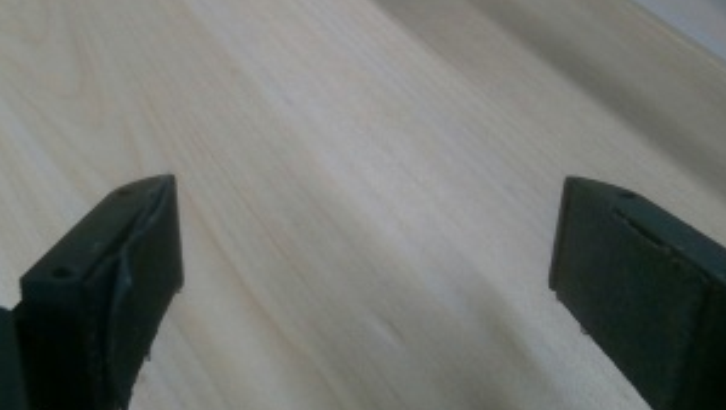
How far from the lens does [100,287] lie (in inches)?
2.57

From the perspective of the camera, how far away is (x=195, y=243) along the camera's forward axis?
139mm

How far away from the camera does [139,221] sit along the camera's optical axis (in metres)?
0.079

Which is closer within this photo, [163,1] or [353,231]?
[353,231]

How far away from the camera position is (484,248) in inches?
5.35

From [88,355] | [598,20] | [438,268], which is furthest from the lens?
[598,20]

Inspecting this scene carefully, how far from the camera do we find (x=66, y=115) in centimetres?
15.7

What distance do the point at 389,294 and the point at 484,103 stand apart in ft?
0.201

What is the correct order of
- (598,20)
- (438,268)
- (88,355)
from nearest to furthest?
1. (88,355)
2. (438,268)
3. (598,20)

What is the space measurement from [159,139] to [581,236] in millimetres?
117

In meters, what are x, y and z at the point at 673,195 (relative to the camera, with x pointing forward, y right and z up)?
(0.140, 0.078, 0.003)

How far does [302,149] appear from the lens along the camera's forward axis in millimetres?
148

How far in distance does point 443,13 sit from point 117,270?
0.429 feet

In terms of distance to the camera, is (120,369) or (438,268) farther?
(438,268)

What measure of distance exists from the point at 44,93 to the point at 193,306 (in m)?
0.091

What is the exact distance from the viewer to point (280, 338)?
0.423ft

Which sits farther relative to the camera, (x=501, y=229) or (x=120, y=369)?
(x=501, y=229)

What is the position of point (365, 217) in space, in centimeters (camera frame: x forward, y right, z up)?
(14.0, 0.0, -0.3)

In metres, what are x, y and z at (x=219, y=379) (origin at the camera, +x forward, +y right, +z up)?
(0.125, -0.034, -0.042)

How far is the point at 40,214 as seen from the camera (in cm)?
14.4

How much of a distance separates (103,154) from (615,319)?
13.7 cm

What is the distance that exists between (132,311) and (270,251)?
0.211 ft

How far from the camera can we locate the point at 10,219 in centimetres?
14.3
